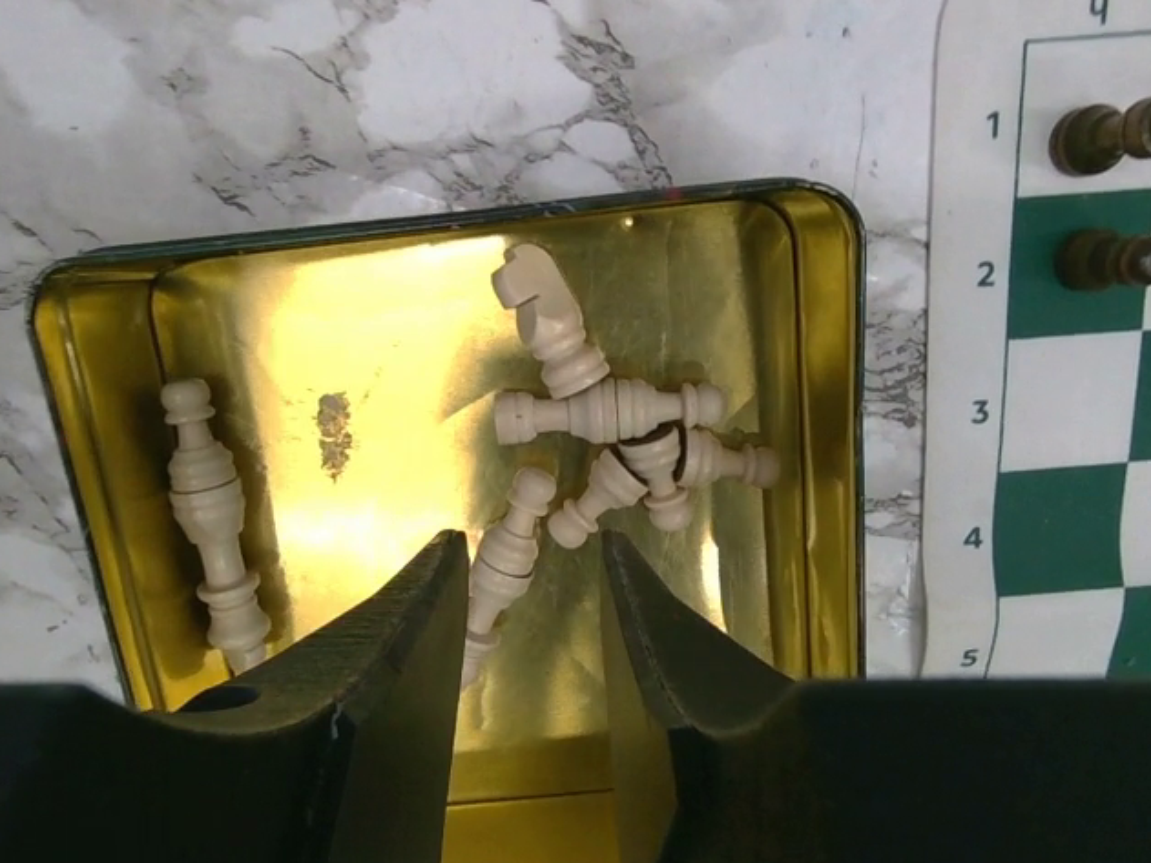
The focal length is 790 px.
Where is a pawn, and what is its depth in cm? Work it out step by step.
Position in the image: (613, 488)
Opposite edges: (551, 534), (628, 469)
Span in the image = sqrt((628 - 551)^2 + (534 - 469)^2) = 101 px
True span: about 2.7 cm
Distance from the camera = focal length * true span / span in the image = 790 * 2.7 / 101 = 21.1 cm
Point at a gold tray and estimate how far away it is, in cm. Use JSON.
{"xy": [340, 327], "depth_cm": 20.8}
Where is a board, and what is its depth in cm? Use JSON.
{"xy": [1130, 442], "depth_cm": 21.9}
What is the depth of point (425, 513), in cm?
22.0
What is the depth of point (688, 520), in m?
0.21
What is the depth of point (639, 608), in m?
0.10
